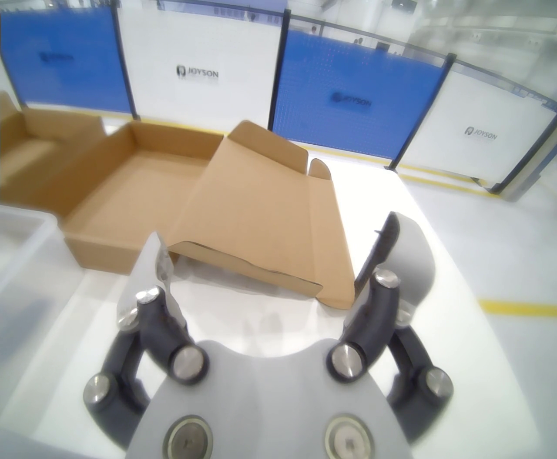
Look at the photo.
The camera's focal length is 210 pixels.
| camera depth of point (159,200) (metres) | 0.38 |
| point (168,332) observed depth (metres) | 0.07 |
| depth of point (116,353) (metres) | 0.07 |
